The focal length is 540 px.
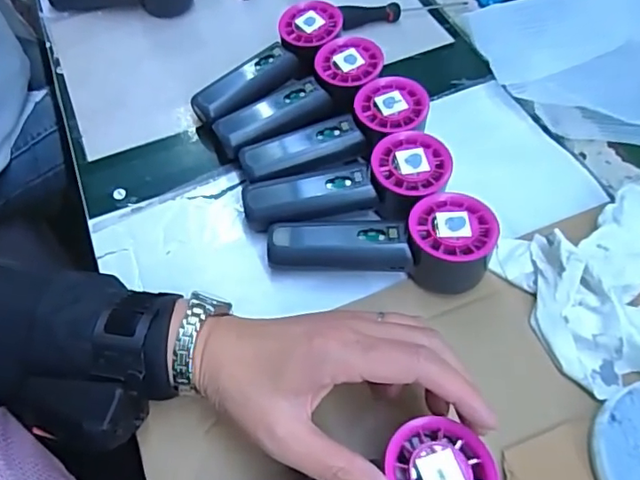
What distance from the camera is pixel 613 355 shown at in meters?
0.400

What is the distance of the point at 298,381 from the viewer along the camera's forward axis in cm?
29.8

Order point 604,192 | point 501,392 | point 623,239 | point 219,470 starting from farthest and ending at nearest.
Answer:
1. point 604,192
2. point 623,239
3. point 501,392
4. point 219,470

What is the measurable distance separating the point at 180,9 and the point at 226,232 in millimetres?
289

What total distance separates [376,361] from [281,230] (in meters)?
0.140

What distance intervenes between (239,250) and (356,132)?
0.440 ft

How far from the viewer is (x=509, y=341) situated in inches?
16.03

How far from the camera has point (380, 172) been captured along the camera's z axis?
0.410 m

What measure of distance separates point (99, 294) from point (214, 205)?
13.4 centimetres

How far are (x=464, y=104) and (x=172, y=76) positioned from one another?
11.11 inches

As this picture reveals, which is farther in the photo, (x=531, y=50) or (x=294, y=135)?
(x=531, y=50)

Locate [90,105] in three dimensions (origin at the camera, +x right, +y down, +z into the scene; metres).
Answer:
(-0.223, -0.131, 0.482)

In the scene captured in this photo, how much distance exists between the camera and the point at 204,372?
1.039ft

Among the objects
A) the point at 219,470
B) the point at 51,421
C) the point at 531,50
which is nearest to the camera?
the point at 51,421

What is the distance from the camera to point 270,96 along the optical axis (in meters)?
0.457

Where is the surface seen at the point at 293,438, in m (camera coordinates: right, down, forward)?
(-0.017, 0.103, 0.294)

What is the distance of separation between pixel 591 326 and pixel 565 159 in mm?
156

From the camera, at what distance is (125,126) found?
1.546ft

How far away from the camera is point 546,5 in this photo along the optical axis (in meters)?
0.541

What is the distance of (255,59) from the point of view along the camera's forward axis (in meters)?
0.476

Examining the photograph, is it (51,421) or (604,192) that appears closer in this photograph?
(51,421)

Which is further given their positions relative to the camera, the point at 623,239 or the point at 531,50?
the point at 531,50

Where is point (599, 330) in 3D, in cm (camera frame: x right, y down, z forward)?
(17.9, 5.7, 39.6)
